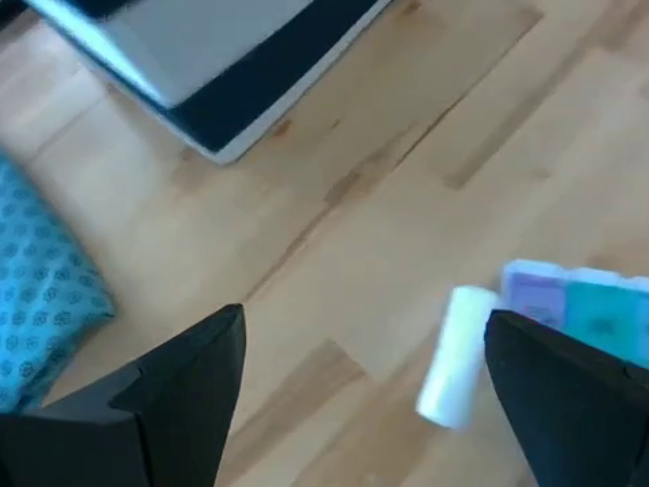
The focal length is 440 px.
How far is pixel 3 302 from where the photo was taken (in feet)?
0.91

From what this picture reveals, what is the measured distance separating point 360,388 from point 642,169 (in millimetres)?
234

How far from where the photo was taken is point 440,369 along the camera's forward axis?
0.26 meters

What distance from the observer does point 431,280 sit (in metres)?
0.28

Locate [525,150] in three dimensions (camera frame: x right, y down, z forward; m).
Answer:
(0.138, -0.064, 0.300)

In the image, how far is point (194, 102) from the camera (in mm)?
262

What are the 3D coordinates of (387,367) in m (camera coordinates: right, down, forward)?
(0.038, 0.076, 0.266)

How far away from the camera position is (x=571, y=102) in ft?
1.01

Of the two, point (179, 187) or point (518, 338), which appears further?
point (179, 187)

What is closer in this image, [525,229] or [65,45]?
[525,229]

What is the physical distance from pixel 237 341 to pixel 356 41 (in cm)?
31.1

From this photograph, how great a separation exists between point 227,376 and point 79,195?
30.0 cm

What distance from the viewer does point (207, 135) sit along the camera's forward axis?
11.40 inches

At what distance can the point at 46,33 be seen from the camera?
0.39m

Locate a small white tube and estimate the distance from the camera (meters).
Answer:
[454, 355], 0.256 meters

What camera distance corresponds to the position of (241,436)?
0.26 meters

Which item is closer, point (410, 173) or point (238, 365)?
point (238, 365)

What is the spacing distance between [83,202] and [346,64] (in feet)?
0.75
